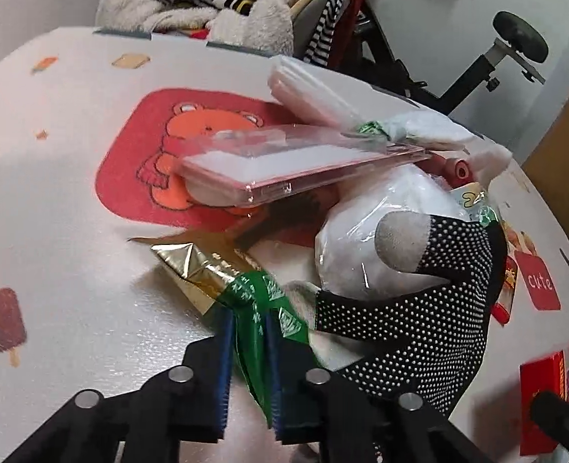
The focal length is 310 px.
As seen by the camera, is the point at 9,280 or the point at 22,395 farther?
the point at 9,280

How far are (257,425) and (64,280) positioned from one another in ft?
0.400

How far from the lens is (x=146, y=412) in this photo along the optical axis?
59 mm

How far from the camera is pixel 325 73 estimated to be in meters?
0.422

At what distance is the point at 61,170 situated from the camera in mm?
169

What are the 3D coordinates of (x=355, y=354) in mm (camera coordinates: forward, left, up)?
(156, -41, -67)

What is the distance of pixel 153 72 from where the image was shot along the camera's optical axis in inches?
11.20

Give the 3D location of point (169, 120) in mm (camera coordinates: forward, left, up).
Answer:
(235, 95, 94)

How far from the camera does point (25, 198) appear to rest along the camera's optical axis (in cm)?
14.7

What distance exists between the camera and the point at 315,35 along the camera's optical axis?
0.559m

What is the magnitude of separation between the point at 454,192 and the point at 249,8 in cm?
56.6

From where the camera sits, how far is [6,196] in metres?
0.141

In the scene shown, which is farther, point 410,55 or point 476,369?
point 410,55

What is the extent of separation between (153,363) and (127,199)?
104mm

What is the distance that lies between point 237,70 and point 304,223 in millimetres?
243

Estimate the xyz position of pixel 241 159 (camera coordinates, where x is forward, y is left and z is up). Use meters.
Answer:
(0.146, 0.020, 0.035)

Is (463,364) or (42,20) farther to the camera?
(42,20)

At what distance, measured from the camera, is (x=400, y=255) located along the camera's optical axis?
0.415 ft

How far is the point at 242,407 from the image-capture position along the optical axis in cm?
12.3

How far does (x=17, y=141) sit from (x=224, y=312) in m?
0.226

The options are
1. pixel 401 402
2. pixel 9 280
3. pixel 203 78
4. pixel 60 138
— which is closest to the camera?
pixel 401 402

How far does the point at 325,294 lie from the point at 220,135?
0.519 feet

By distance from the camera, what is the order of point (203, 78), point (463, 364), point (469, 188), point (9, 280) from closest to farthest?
point (9, 280), point (463, 364), point (469, 188), point (203, 78)
